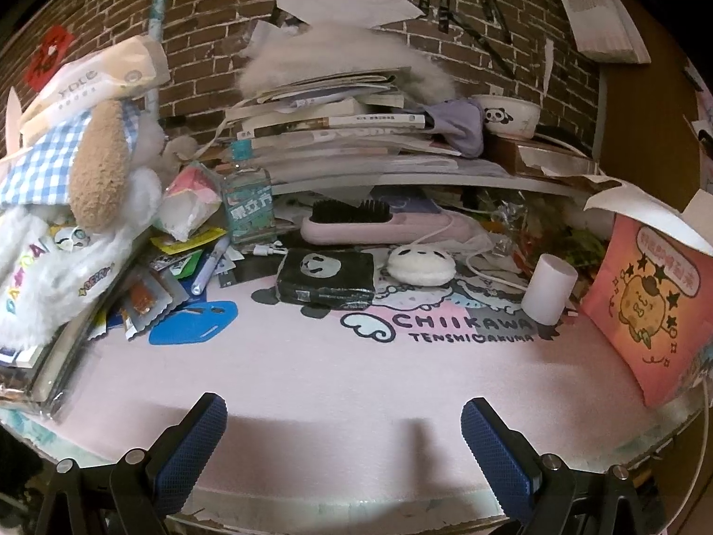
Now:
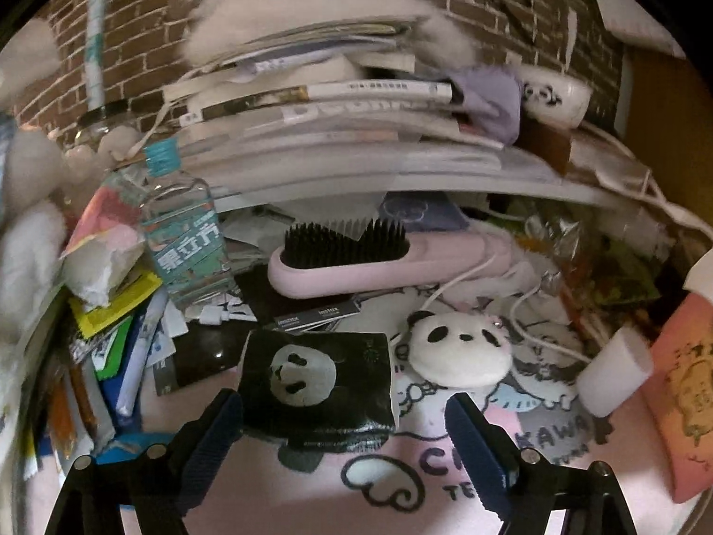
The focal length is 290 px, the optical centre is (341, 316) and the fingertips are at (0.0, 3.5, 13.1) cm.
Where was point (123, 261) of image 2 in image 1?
[204, 211]
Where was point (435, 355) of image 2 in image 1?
[402, 260]
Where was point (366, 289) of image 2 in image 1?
[364, 242]
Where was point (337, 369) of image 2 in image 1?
[342, 263]
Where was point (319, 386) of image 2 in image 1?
[330, 270]
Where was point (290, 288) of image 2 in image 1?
[314, 236]
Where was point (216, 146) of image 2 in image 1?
[266, 153]
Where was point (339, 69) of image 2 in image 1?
[350, 106]
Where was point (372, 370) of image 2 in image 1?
[363, 267]
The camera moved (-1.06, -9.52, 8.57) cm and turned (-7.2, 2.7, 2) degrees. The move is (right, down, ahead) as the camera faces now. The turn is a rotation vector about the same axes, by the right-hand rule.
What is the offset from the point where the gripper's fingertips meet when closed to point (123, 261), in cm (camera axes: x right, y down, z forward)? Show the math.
Match in image 1: (204, 211)
Lens distortion: too large to triangulate
Estimated depth ≈ 14.8 cm
Right of the camera ≈ -14.3 cm
Down from the camera ≈ -3.6 cm
From the fingertips = (right, down, depth) - fingertips = (-14.3, -3.6, 14.8) - (0.0, 3.5, 13.1) = (-14.3, -7.1, 1.7) cm
Between the fingers? no
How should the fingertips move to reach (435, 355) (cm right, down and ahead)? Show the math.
Match in image 1: (402, 260)
Lens distortion: small
Corrected for the turn = (402, 260) rotated by (7.2, -2.7, -2) degrees = (387, 220)
Disparity in y = 220 - 355 = -135 px
Pixels from centre = 220 - 316 = -96 px
Depth = (focal length * move down - pixels from centre * move ahead) / disparity = (290 * (-9.52) - (-96) * 8.57) / (-135) = (-2760.8 - (-822.72)) / (-135) = -1938.08 / (-135) = 14.4 cm
Right of the camera ≈ 4.9 cm
Down from the camera ≈ 2.0 cm
From the fingertips = (right, down, depth) - fingertips = (4.9, 2.0, 14.4) - (0.0, 3.5, 13.1) = (4.9, -1.5, 1.3) cm
Between the fingers? no
